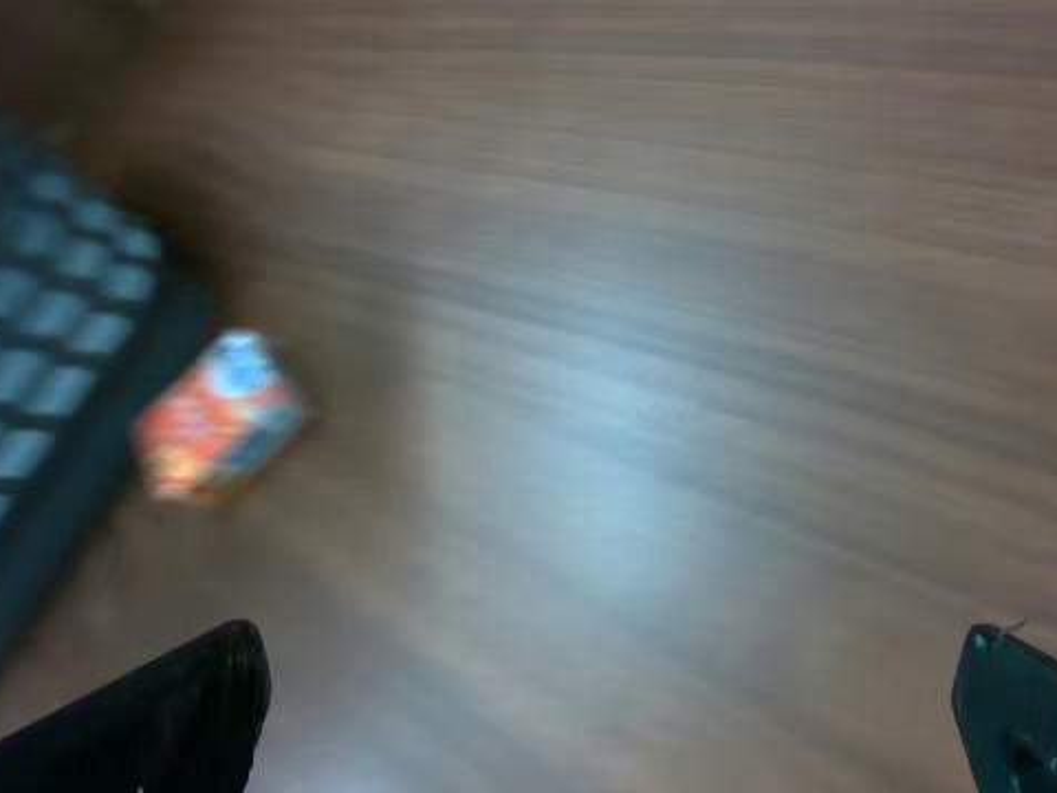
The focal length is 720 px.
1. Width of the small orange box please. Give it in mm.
57 mm
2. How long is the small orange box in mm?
82 mm
